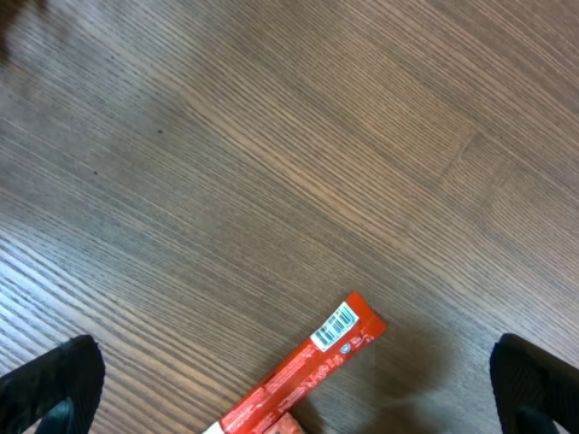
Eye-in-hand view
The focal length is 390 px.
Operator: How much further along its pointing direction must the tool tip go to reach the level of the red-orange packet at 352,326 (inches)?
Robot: 5 inches
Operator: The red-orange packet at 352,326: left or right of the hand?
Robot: right
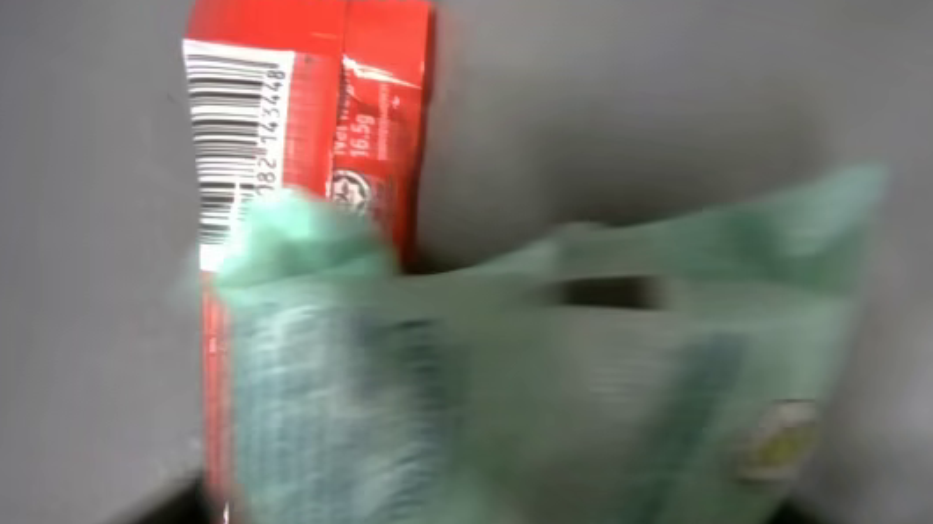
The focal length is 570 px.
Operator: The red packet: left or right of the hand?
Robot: left
